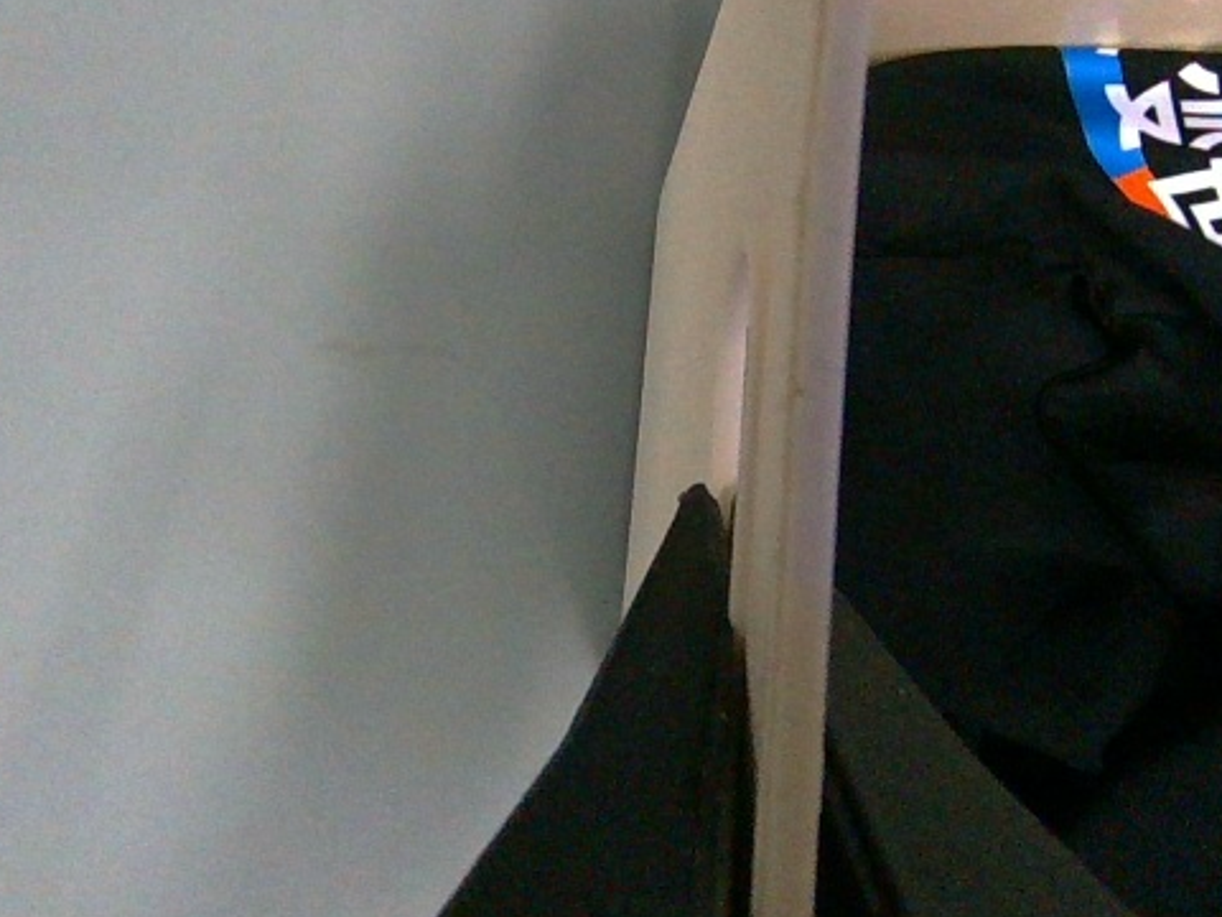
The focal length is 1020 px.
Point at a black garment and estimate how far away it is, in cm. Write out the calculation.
Location: (1136, 469)
Edge pixels: (1132, 54), (1132, 767)
Size in pixels = 767 - 54 = 713 px
Physical size: about 18.0 cm
Distance = focal length * physical size / size in pixels = 1020 * 18.0 / 713 = 25.8 cm
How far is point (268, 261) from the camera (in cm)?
32.8
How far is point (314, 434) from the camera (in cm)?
32.2
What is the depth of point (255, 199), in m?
0.330
